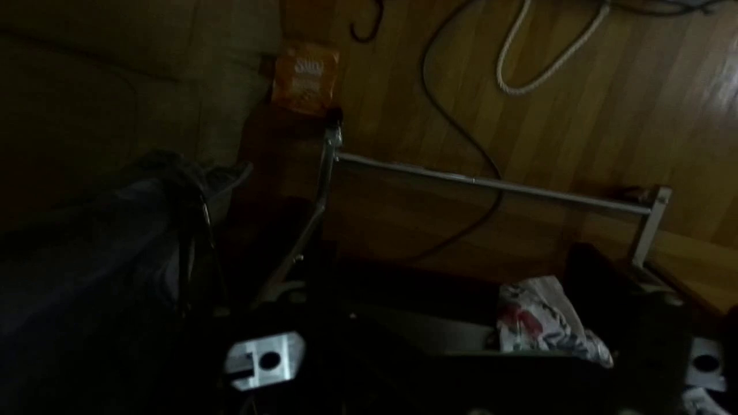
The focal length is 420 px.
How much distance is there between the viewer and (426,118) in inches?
36.77

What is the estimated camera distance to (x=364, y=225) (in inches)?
40.08

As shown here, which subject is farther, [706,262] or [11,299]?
[706,262]

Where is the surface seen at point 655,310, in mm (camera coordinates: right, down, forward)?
(74, 27, 111)

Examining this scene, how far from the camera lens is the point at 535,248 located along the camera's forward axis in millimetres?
1016

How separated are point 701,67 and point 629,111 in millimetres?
162

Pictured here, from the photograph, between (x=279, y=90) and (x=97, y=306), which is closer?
(x=97, y=306)

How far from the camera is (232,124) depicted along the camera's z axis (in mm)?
769

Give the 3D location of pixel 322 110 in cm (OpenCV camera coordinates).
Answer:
(-10.9, -21.3, 91.9)

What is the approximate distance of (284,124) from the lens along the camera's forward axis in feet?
3.086

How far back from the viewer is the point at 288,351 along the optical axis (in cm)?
11.6

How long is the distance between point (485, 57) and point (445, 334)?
1.938 ft

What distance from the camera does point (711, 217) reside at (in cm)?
97.6

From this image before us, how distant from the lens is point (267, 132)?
94.9cm

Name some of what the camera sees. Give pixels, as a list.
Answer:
- dark curved hook [380,16]

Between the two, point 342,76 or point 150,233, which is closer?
point 150,233

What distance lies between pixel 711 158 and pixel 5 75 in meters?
1.274

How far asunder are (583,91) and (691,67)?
22.1 centimetres
